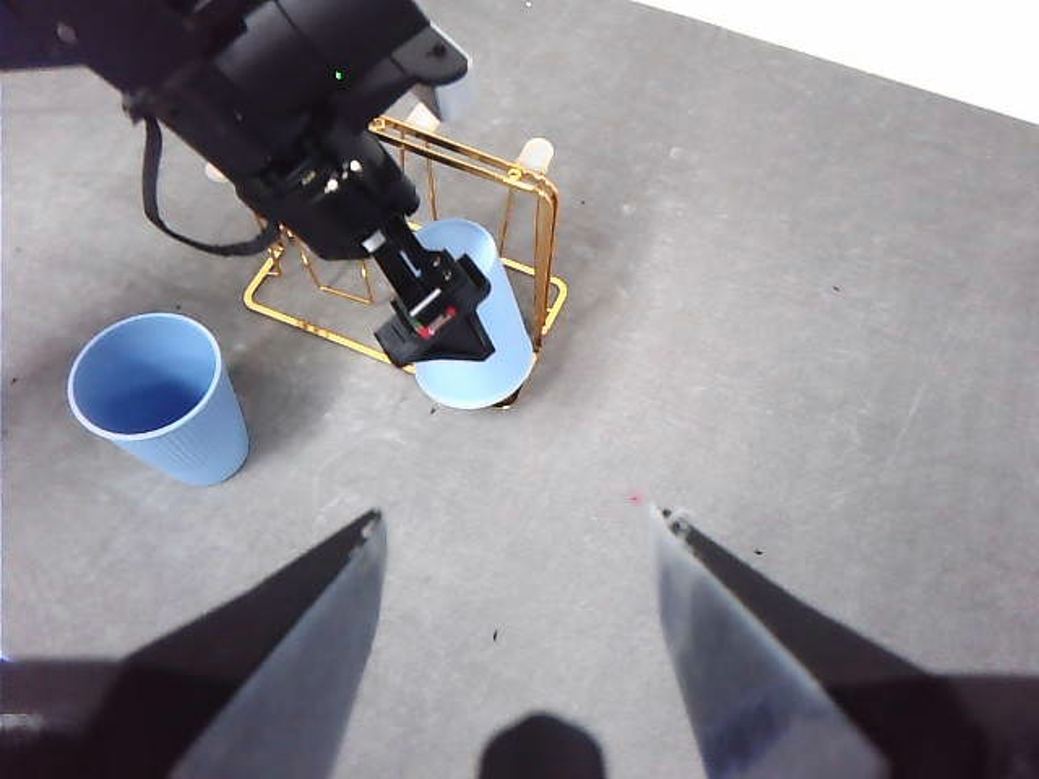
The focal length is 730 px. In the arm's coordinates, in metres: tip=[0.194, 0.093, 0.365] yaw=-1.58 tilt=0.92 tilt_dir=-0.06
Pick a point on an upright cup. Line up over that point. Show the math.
Upright cup: at (155, 395)
Spot straight below the gripper: (482, 741)
Error right in the picture ~ -0.224 m
Error up in the picture ~ 0.196 m
Picture right, in the arm's axes = (cos(yaw), sin(yaw)) = (cos(-1.58), sin(-1.58)) = (-0.009, -1.000)
Picture up, in the arm's axes = (-sin(yaw), cos(yaw)) = (1.000, -0.009)
Move = error right * picture right + error up * picture up = -0.224 * (-0.009, -1.000) + 0.196 * (1.000, -0.009) = (0.198, 0.222) m
Goal = tip + move = (0.194, 0.093) + (0.198, 0.222) = (0.392, 0.315) m
Distance to move = sqrt(0.198**2 + 0.222**2) = 0.297 m
Lined up before moving (within 0.02 m)? 0.297 >= 0.02, so no
